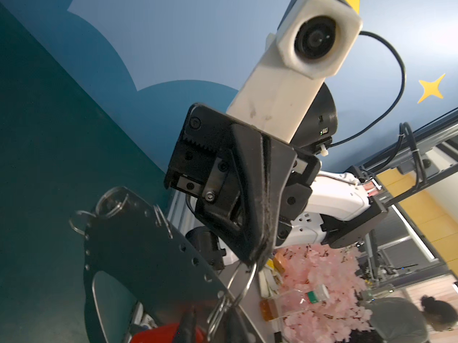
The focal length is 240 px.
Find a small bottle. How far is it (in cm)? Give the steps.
Location: (295, 301)
Opposite edges: (261, 310), (328, 291)
Size in the image = sqrt((328 - 261)^2 + (310 - 291)^2) = 70 px
Real size: about 21.2 cm
Depth = focal length * real size / size in the image = 240 * 21.2 / 70 = 72.7 cm
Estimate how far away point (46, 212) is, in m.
0.382
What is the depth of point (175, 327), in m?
0.114
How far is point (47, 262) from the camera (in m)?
0.350
